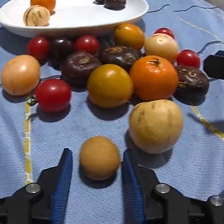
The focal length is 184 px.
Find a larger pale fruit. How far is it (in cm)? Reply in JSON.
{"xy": [155, 125], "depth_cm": 10.8}
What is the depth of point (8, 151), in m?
0.127
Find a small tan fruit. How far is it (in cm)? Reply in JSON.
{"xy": [99, 158], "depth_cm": 10.7}
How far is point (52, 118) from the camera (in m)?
0.153
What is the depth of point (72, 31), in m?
0.193
